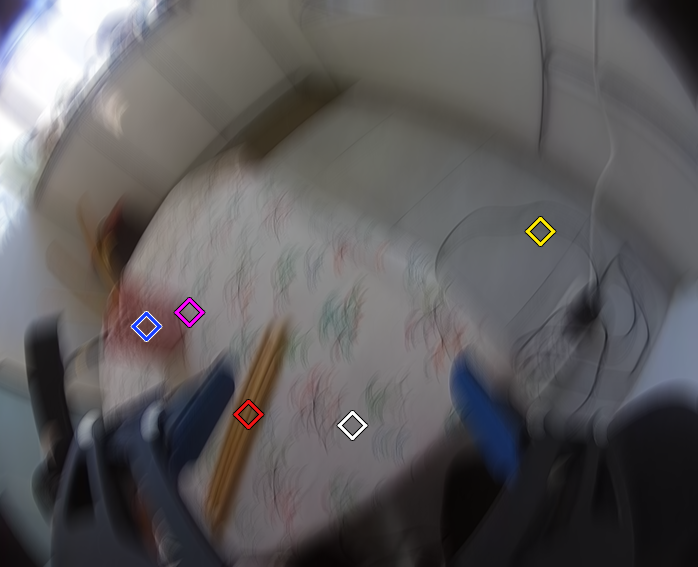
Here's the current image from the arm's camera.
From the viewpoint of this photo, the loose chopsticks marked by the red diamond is 22.3 centimeters away.
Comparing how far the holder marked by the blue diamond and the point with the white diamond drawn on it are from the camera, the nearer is the point with the white diamond drawn on it.
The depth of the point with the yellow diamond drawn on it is 40.8 centimeters.
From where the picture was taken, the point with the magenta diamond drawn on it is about 32.5 centimeters away.
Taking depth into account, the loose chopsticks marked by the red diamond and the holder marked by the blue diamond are 16.9 centimeters apart.
